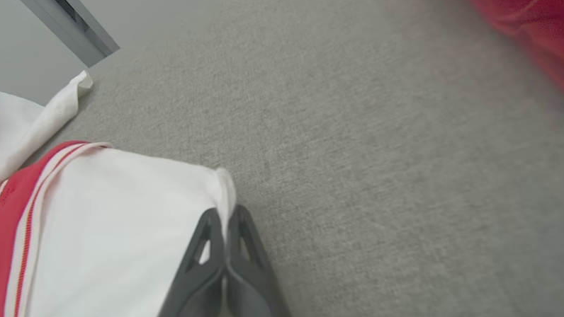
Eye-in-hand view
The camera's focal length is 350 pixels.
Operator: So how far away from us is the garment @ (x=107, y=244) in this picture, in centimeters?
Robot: Around 11.7 cm.
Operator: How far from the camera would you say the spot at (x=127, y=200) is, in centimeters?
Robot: Close to 12.5 cm.
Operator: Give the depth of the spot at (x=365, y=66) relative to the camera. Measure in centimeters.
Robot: The depth is 14.1 cm.
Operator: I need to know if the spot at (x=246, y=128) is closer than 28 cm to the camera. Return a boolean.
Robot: True
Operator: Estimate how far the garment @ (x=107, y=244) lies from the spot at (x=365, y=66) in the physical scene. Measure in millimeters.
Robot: Close to 117 mm.
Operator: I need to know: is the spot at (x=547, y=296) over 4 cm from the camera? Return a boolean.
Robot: True
